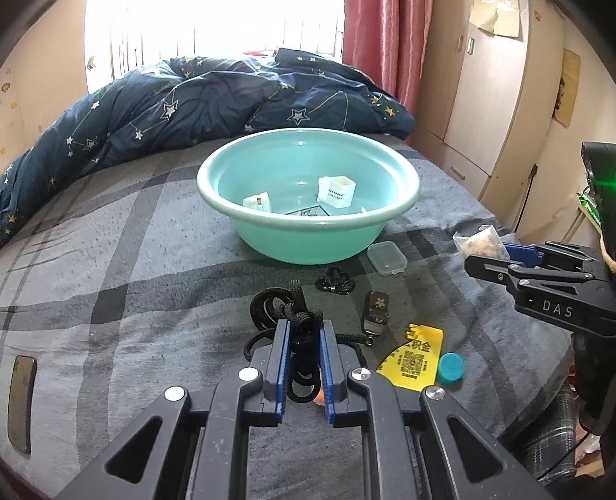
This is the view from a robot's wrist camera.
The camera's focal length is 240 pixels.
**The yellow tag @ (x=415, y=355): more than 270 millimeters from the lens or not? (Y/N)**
N

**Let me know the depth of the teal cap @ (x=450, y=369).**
It's roughly 179 millimeters from the lens.

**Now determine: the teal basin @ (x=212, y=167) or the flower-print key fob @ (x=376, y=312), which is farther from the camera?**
the teal basin

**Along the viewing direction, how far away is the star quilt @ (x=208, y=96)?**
It's about 502 millimeters away.

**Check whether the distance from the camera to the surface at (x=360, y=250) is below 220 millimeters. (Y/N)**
N

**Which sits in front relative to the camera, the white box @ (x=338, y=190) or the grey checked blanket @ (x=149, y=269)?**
The grey checked blanket is closest.

